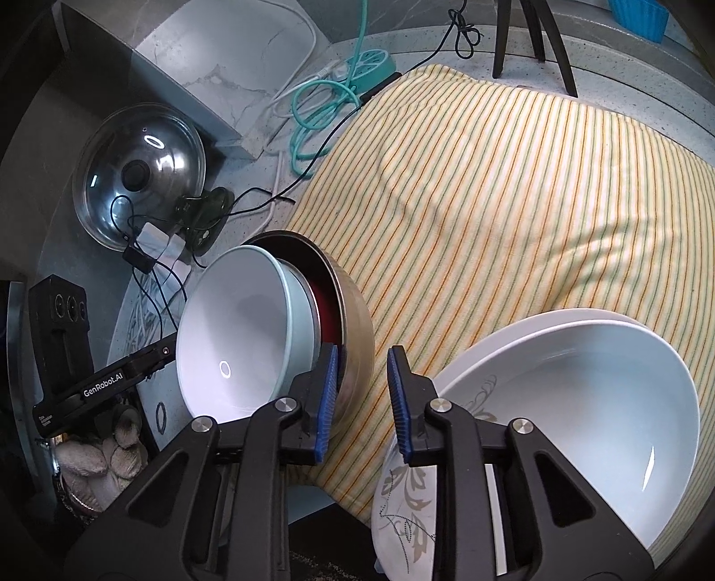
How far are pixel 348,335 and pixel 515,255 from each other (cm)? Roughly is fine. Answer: Roughly 12 centimetres.
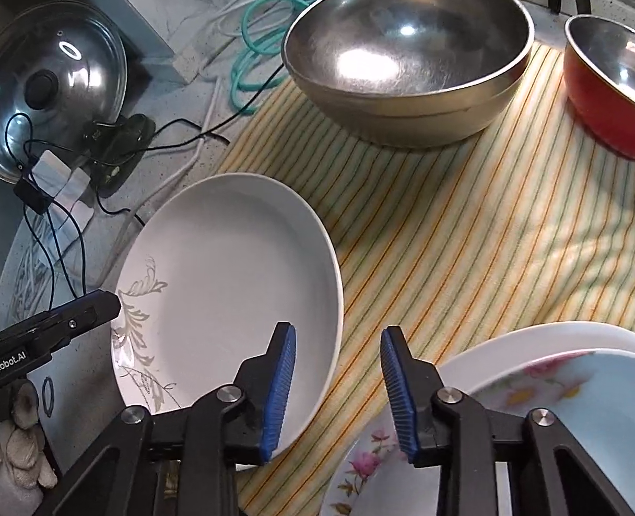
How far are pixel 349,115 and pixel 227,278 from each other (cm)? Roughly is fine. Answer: Roughly 13 centimetres.
